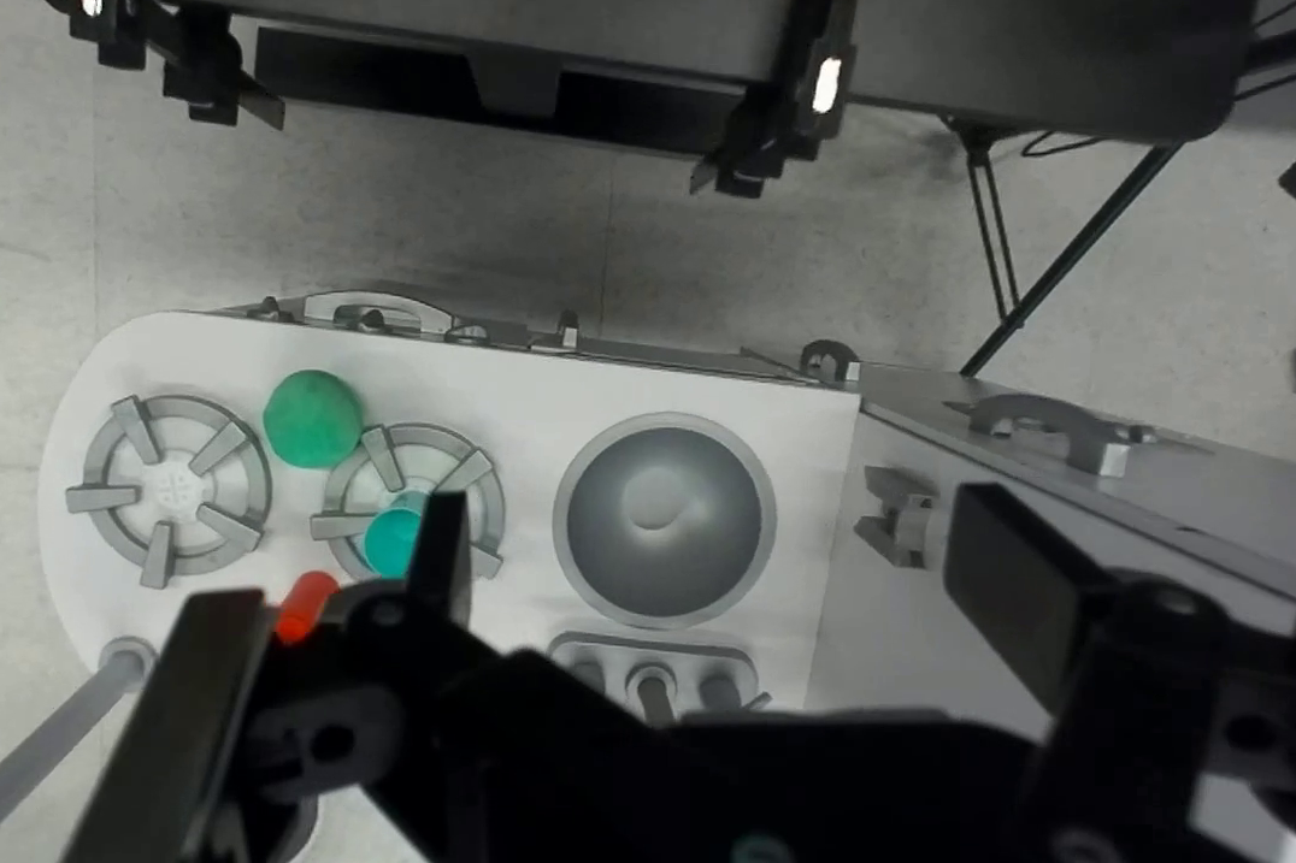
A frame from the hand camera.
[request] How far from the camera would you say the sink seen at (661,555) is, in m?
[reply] 0.667
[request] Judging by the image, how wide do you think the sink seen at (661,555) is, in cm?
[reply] 16.3
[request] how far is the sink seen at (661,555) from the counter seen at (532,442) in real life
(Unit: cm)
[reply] 13.2
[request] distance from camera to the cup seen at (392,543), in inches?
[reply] 22.9
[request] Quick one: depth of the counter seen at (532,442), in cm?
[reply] 64.1
